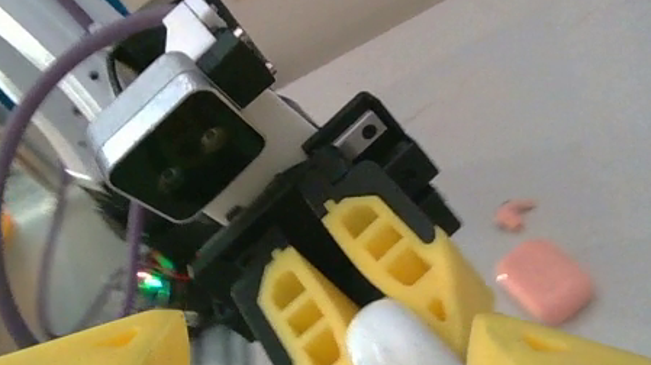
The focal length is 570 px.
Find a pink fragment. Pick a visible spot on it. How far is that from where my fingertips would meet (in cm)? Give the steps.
Where the fingertips would meet: at (328, 338), depth ≈ 9.4 cm
Pink fragment: at (537, 273), depth ≈ 37.6 cm
Forward = object depth - fingertip depth = 37.6 - 9.4 = 28.2 cm
Right of the fingertips ≈ 14.2 cm
Down from the fingertips ≈ 5.8 cm
Distance = sqrt(forward^2 + right^2 + down^2) = sqrt(28.2^2 + 14.2^2 + 5.8^2) = 32.1 cm
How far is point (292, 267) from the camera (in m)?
0.18
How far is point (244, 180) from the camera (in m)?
0.21
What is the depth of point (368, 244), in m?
0.17
